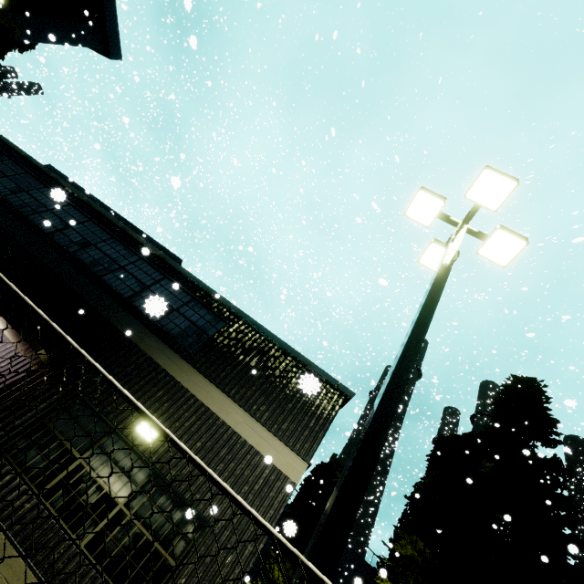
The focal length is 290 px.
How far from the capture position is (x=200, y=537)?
5285 millimetres

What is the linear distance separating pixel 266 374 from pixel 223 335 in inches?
67.0

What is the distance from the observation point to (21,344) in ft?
23.6

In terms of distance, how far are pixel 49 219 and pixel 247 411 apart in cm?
948

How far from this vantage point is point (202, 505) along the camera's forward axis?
5574 mm

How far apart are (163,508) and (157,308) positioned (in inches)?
205

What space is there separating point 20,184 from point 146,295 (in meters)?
7.28

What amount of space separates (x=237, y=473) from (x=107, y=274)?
692 cm

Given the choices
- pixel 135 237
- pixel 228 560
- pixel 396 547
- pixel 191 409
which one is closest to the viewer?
pixel 228 560

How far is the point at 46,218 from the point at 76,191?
5.30 ft

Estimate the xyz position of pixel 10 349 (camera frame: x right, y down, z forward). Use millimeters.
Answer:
(-8210, 1690, 8516)

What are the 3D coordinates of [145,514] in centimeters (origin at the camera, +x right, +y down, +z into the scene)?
(-270, 410, 539)

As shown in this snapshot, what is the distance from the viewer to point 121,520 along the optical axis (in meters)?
5.25

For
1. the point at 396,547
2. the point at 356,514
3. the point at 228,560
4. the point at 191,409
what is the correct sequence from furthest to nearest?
the point at 396,547
the point at 191,409
the point at 228,560
the point at 356,514

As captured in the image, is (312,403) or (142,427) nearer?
(142,427)

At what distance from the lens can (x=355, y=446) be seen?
8.23 ft

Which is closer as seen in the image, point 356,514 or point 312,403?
point 356,514

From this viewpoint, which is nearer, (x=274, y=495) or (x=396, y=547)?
(x=274, y=495)

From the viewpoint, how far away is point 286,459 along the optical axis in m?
6.51

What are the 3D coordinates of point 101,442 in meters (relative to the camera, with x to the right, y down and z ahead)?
(-3.90, 3.08, 5.98)

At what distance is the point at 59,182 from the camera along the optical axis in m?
11.1

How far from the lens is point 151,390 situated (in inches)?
268

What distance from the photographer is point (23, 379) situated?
629 cm
